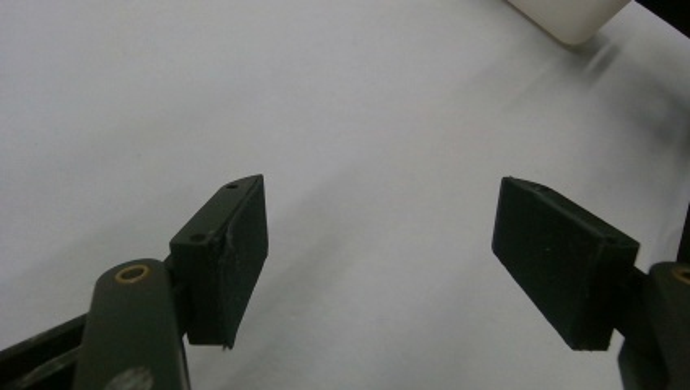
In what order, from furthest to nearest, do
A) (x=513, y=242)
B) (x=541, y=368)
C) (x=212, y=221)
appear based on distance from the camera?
(x=541, y=368), (x=513, y=242), (x=212, y=221)

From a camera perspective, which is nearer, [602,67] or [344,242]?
[344,242]

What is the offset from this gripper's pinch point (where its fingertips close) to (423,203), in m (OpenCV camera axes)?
(0.033, 0.003, 0.082)

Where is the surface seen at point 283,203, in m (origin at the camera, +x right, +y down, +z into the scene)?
(-0.029, 0.004, 0.169)

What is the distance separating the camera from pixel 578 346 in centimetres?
7.6

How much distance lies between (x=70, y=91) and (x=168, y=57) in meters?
0.050

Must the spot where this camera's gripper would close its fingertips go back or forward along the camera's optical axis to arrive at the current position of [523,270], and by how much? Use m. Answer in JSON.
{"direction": "back", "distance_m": 0.019}

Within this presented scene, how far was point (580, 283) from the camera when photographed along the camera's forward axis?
0.073 metres

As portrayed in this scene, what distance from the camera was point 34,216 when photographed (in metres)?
0.136

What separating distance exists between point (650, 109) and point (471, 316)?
289 mm

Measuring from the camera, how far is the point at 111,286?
0.208ft

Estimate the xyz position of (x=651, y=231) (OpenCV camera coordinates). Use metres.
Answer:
(0.207, 0.025, 0.236)

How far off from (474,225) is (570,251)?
12.2cm

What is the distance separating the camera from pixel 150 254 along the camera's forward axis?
0.462ft

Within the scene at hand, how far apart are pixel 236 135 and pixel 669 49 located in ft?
1.561

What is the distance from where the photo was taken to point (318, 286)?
155mm

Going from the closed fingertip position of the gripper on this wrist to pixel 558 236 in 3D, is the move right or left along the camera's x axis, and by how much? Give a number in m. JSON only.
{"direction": "right", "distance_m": 0.039}

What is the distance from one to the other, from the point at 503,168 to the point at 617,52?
243mm

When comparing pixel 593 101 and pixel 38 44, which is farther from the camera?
pixel 593 101

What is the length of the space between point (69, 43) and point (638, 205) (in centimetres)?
36.2

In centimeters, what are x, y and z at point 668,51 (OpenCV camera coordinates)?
(35.1, -15.7, 38.2)

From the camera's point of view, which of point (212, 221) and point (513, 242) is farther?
point (513, 242)

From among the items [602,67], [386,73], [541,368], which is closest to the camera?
[541,368]

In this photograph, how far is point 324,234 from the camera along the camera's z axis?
16.8 cm

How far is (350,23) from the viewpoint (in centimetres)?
25.1

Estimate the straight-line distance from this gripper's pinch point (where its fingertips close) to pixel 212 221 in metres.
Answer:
0.053

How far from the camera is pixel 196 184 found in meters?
0.161
